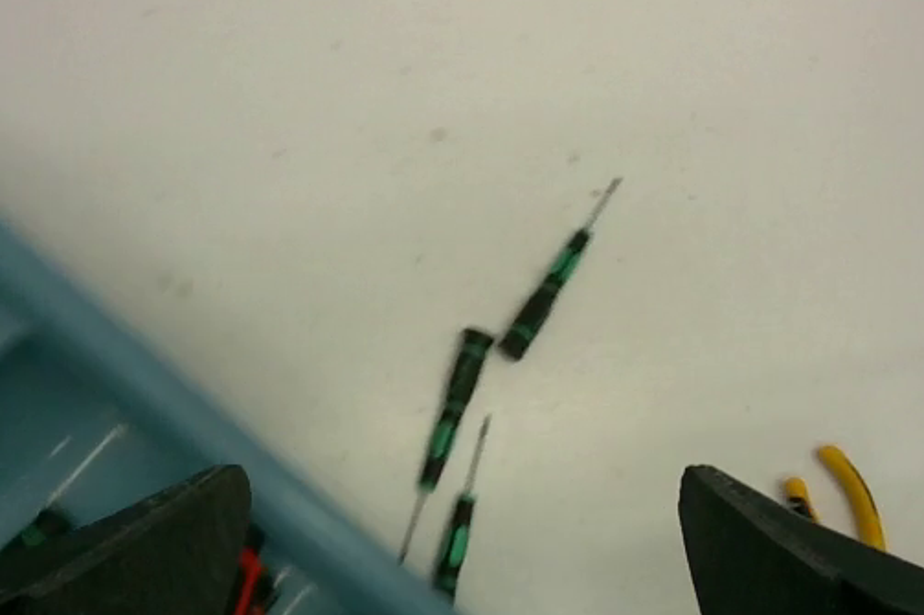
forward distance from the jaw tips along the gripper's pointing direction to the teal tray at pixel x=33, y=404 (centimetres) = 13
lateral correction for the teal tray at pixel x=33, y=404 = left
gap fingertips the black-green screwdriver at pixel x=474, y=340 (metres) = 0.26
